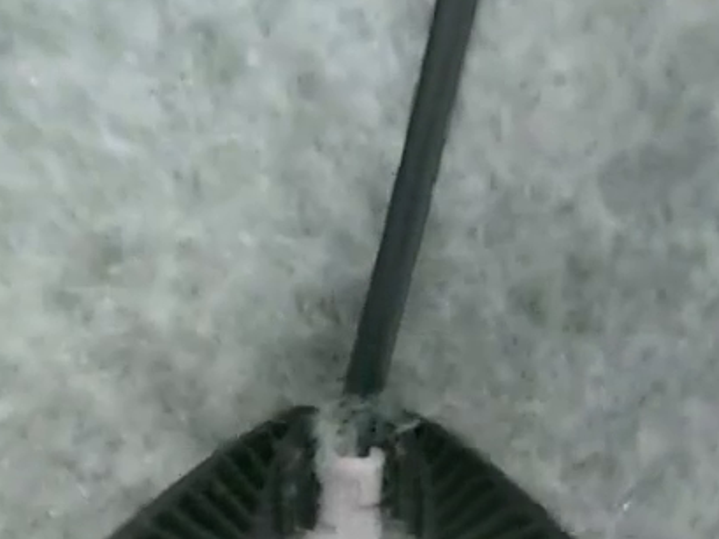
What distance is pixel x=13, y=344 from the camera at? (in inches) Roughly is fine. About 4 in
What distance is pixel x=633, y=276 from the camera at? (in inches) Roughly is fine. About 5 in
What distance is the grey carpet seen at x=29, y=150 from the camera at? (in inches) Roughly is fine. About 4 in
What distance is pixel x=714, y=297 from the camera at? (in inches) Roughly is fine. About 5 in
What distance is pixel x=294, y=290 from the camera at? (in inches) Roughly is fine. About 5 in
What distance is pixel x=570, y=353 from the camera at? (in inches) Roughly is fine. About 5 in
